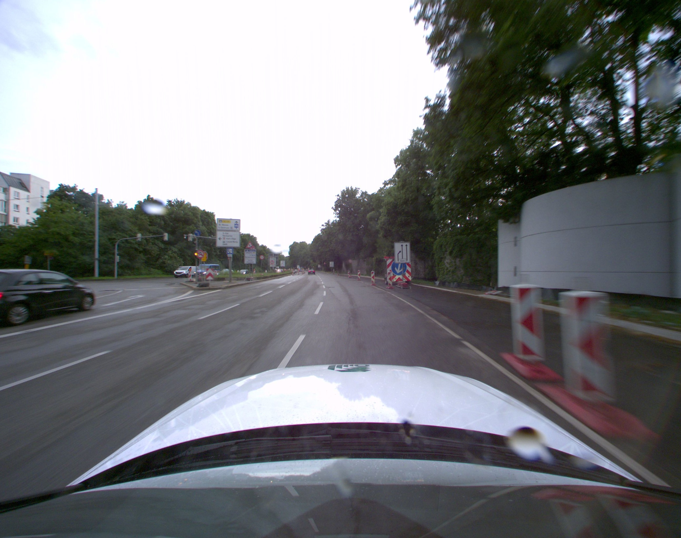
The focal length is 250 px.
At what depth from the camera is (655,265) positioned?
307 inches

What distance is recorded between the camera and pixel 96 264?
34.2 meters

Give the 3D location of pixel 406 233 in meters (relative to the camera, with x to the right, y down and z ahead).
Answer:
(6.76, -3.72, 28.09)

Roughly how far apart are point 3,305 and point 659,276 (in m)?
18.1

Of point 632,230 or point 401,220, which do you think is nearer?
point 632,230

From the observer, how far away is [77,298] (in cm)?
848

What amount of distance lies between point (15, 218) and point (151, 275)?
38776mm

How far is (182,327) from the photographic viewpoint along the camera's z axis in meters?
6.51

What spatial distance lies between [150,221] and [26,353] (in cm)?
5472

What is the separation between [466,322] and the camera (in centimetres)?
681

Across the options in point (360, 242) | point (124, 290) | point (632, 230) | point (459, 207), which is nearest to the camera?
point (632, 230)

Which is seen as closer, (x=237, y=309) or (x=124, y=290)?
(x=237, y=309)

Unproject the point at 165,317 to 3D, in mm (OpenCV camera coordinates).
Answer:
(-5444, 1487, 7725)

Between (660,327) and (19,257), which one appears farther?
(19,257)

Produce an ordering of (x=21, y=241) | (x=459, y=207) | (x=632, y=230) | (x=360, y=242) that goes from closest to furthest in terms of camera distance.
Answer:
(x=632, y=230) < (x=459, y=207) < (x=21, y=241) < (x=360, y=242)

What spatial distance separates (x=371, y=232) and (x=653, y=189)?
47.2 meters

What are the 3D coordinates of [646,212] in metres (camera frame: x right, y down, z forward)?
(9.31, -1.67, 7.87)

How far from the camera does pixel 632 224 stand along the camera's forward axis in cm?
803

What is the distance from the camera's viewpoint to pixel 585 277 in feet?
28.8

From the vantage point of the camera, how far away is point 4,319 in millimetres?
6379

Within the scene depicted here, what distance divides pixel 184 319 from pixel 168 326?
890 millimetres

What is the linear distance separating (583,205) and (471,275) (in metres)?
11.7

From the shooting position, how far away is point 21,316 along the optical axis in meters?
6.81
